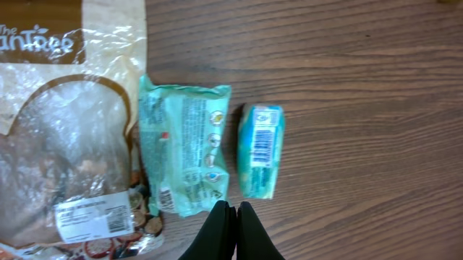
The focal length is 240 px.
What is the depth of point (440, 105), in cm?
26.2
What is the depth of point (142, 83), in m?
0.184
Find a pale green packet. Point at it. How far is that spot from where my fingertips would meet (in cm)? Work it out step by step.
Where the fingertips would meet: at (229, 213), depth: about 9.5 cm
Pale green packet: at (182, 110), depth: about 18.0 cm
Ahead = object depth - fingertip depth = 18.0 - 9.5 = 8.5 cm
Right of the fingertips: about -3.7 cm
Down from the fingertips: about -4.9 cm
Total distance = sqrt(ahead^2 + right^2 + down^2) = sqrt(8.5^2 + (-3.7)^2 + (-4.9)^2) = 10.5 cm
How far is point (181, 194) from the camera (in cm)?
19.3
